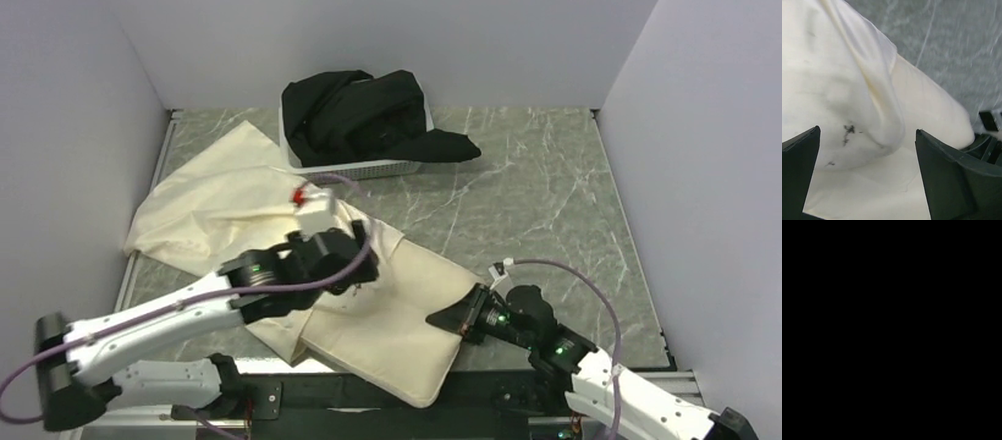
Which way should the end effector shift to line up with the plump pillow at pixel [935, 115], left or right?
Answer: right
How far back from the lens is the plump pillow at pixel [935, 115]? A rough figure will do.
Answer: about 29 centimetres
